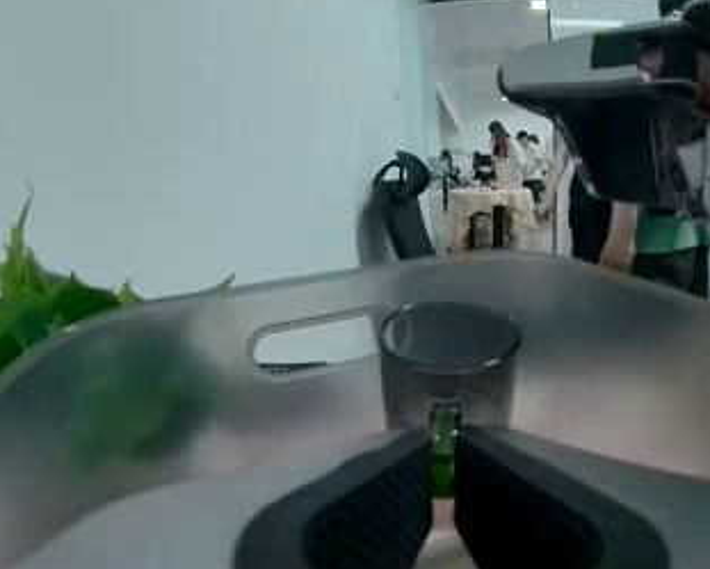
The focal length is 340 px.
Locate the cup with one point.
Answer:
(446, 348)

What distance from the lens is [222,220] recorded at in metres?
0.53

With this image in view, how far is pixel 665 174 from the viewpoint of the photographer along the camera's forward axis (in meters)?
0.14

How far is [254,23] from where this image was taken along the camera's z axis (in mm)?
539

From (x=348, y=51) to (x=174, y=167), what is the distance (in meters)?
0.80

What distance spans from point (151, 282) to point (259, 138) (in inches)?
12.90

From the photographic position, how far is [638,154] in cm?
14.6

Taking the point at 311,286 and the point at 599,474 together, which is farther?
the point at 311,286

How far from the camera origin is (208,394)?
18.5cm

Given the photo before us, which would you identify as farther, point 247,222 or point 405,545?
point 247,222

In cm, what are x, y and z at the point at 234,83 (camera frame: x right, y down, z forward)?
(-21.2, -32.4, 51.9)

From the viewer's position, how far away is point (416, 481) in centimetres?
9.0

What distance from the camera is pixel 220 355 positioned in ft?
0.59

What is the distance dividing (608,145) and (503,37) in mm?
3183

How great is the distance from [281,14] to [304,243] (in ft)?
1.62

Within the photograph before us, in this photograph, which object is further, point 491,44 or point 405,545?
point 491,44

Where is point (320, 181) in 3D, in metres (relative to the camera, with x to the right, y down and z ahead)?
(-0.089, -0.251, 0.835)

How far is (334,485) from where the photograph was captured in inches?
2.88
